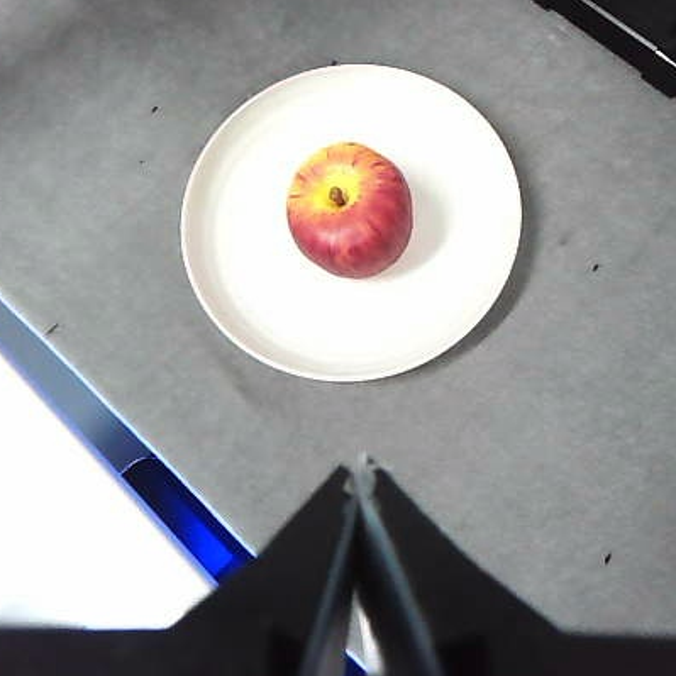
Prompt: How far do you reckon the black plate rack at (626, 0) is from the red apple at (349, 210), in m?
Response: 0.24m

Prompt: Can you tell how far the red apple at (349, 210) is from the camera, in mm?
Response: 406mm

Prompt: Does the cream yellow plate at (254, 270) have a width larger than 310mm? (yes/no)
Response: no

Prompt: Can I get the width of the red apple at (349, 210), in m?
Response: 0.07m

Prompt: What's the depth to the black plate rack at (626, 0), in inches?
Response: 19in

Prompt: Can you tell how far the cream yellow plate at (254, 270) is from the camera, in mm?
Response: 462mm

